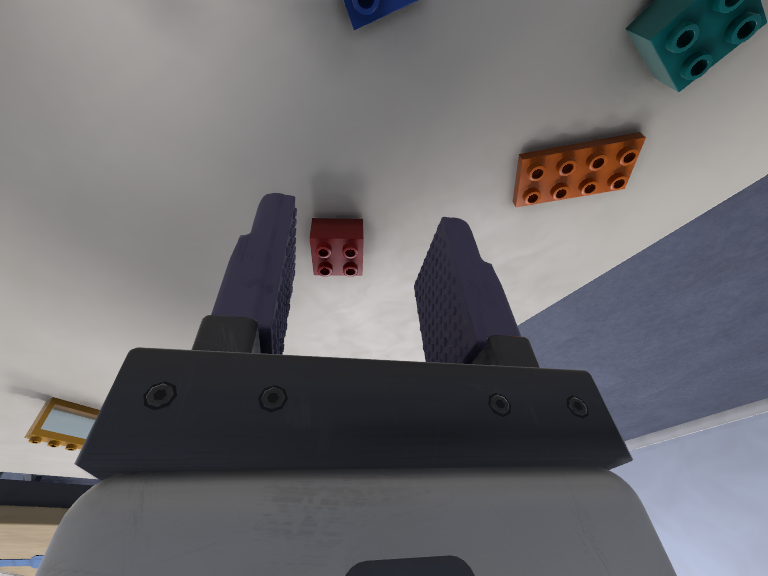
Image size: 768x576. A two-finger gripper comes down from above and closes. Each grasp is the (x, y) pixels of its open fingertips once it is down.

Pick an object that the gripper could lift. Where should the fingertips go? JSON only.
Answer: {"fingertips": [[295, 243], [379, 242]]}

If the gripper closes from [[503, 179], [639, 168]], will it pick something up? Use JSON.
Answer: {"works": true}

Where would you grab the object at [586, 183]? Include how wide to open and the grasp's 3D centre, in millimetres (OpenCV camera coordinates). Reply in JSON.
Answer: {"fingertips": [[562, 209], [585, 122]], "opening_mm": 55, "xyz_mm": [108, -67, 197]}

